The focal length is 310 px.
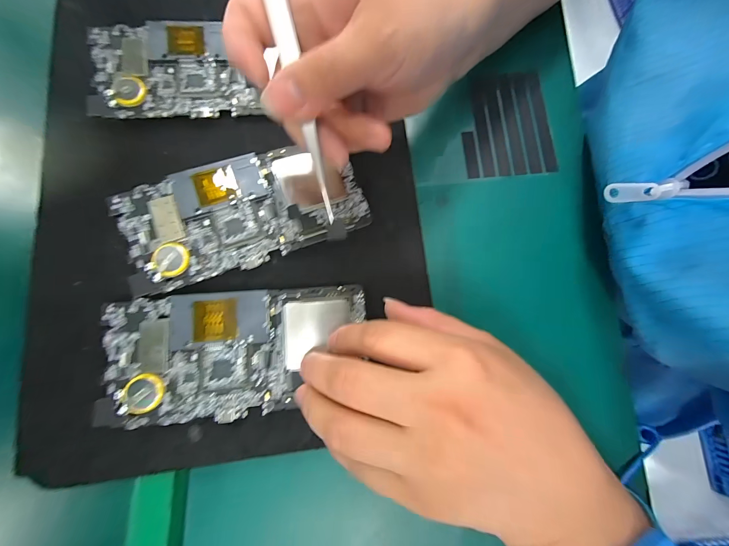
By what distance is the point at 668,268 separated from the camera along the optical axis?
0.160 metres

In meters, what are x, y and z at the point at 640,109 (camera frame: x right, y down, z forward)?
(0.169, -0.100, 0.188)

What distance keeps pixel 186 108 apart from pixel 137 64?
4.5 cm

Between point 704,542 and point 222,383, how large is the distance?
1.274 meters

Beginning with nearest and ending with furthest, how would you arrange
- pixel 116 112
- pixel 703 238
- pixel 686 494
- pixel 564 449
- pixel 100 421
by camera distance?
pixel 564 449 → pixel 703 238 → pixel 100 421 → pixel 116 112 → pixel 686 494

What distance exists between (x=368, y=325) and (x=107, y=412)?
6.18 inches

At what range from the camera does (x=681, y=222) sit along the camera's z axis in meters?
0.157

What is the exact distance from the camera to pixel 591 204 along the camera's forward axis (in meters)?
0.240

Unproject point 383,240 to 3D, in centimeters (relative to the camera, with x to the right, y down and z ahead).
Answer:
(1.3, -2.3, 21.8)

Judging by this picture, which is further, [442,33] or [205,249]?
[205,249]

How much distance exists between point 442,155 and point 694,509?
3.850ft

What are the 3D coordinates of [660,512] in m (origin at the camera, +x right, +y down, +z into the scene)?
(0.756, 0.613, 0.785)

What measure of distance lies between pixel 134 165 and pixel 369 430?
245 millimetres

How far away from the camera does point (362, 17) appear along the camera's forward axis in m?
0.133

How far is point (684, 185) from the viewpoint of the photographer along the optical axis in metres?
0.146

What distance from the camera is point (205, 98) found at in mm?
218

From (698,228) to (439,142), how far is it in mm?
164

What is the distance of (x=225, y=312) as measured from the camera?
19.0 cm

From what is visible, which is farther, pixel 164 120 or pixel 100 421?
pixel 164 120

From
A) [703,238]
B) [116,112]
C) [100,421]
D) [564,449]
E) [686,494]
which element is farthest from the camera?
[686,494]

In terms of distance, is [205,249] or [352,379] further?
[205,249]

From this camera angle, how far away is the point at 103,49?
0.214m

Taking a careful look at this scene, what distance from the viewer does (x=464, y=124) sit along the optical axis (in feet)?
0.818
